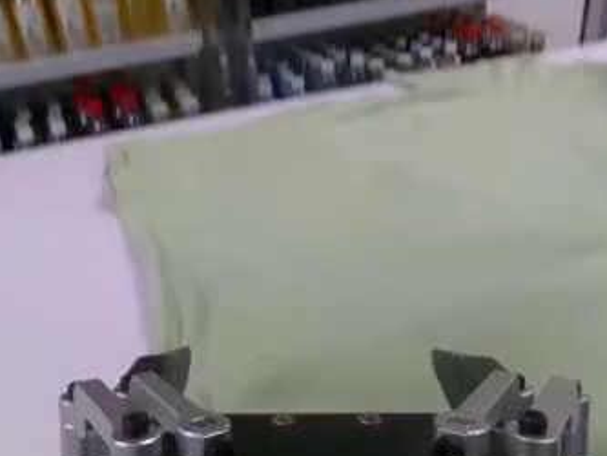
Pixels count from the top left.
Estimate how far from the lens the spot at (370, 276) is. Use millimetres. No need to be exact.

370

Estimate how far from the lens the spot at (128, 196) is. Use millimetres. No need to be exact.

479

Estimate how far from the lens the spot at (20, 8) is. Use millimetres. No need to be exact.

1127

Estimate how far from the lens the spot at (88, 46) is. Use millimetres. No need to be exact.

1206

Estimate how far from the lens the spot at (161, 259) is. Use millimetres. No need to be exact.

397

Estimate how far from the lens the spot at (392, 139) is. Use millimetres. No need to be exact.

541

Guess how far the spot at (358, 405) is from the lens. Use millimetres. No need to be exact.

284

how far is it the spot at (88, 46) to the spot at (20, 8)
Use millimetres. No need to be exact.

142

